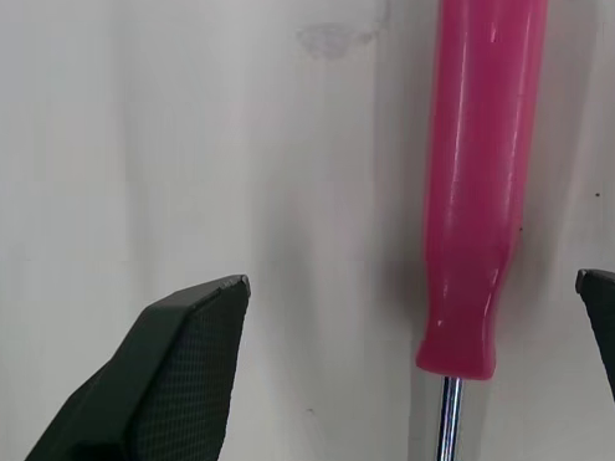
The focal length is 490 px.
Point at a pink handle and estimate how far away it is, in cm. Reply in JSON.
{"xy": [492, 16], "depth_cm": 8.7}
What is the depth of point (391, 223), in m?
0.114
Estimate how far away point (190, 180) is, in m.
0.125
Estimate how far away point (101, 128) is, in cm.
12.8
